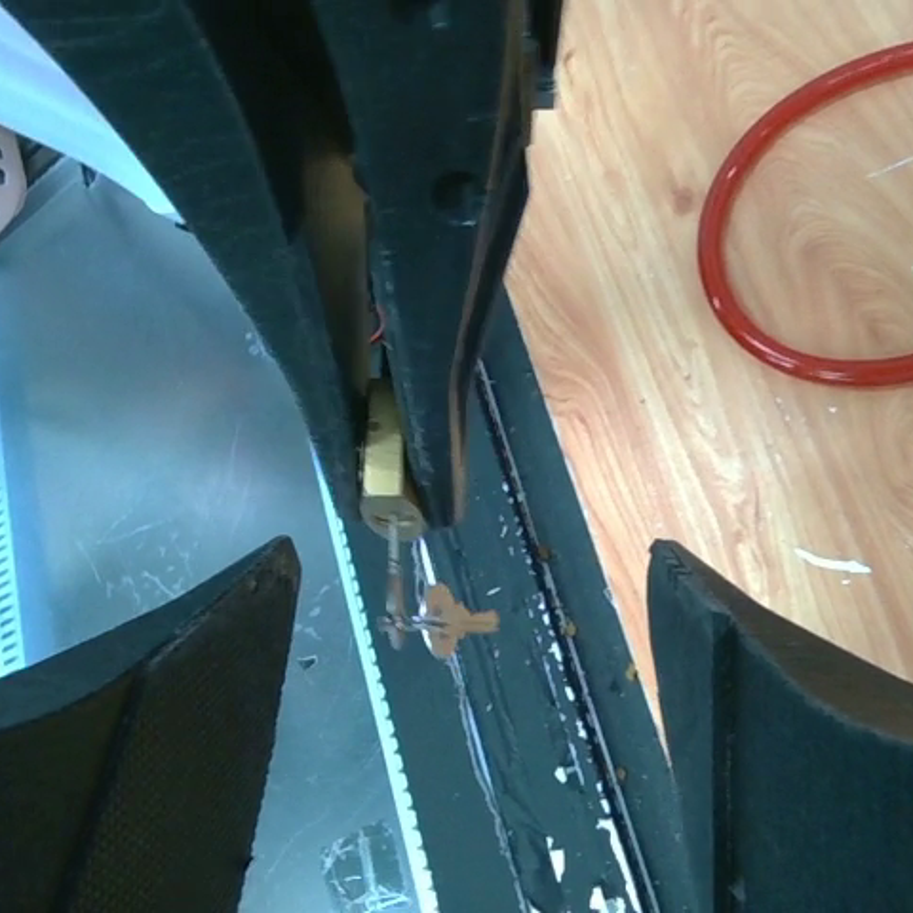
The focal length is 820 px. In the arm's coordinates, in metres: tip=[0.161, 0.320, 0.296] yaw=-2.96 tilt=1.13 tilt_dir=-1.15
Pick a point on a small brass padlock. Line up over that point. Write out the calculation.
Small brass padlock: at (388, 480)
Going straight down, the gripper lands at: (766, 600)
Error right in the picture ~ -0.018 m
Error up in the picture ~ 0.015 m
Picture right, in the arm's axes = (cos(yaw), sin(yaw)) = (cos(-2.96), sin(-2.96)) = (-0.984, -0.181)
Picture up, in the arm's axes = (-sin(yaw), cos(yaw)) = (0.181, -0.984)
Move = error right * picture right + error up * picture up = -0.018 * (-0.984, -0.181) + 0.015 * (0.181, -0.984) = (0.020, -0.012) m
Goal = tip + move = (0.161, 0.320) + (0.020, -0.012) = (0.181, 0.308) m
Length of the move = sqrt(0.020**2 + (-0.012)**2) = 0.023 m
Already lined up (within 0.02 m)? 0.023 >= 0.02, so no
